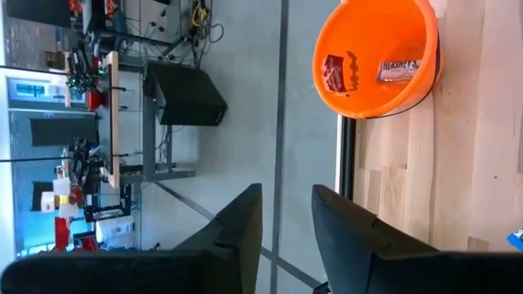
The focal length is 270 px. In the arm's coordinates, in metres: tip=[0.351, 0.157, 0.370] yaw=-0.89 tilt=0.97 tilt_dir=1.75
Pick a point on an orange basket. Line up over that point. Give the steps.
Orange basket: pixel (377, 31)
Going straight down, the gripper lands at: (499, 173)
Offset right in the image ≈ -0.120 m
Offset up in the image ≈ 0.214 m
Image right, in the arm's axes = (cos(yaw), sin(yaw)) = (cos(-0.89), sin(-0.89)) = (0.629, -0.777)
Image up, in the arm's axes = (-sin(yaw), cos(yaw)) = (0.777, 0.629)
Move = offset right * image right + offset up * image up = -0.120 * (0.629, -0.777) + 0.214 * (0.777, 0.629) = (0.091, 0.228) m
Target = tip + move = (0.351, 0.157) + (0.091, 0.228) = (0.442, 0.385) m
Distance to move = sqrt(0.091^2 + 0.228^2) = 0.245 m
Lined up to begin with (within 0.02 m)? 0.245 >= 0.02, so no
